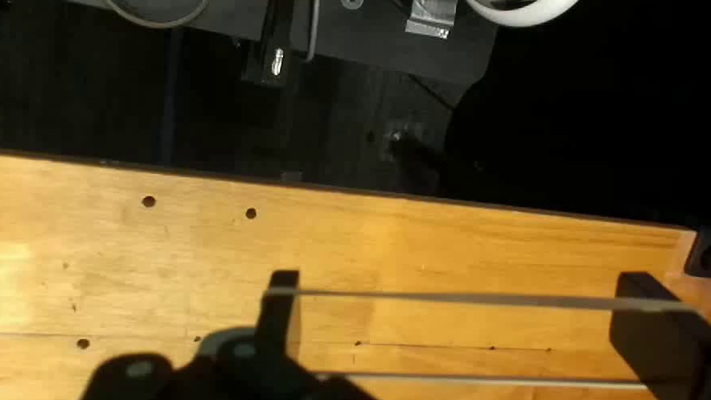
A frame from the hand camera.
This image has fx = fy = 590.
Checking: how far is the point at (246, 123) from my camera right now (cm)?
121.9 cm
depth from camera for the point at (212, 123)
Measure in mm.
1200 mm
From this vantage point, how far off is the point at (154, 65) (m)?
1.140 m
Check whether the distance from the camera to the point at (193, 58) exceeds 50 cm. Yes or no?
yes
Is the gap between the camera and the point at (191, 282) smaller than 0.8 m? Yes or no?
yes
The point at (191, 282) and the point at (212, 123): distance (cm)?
77.0 cm
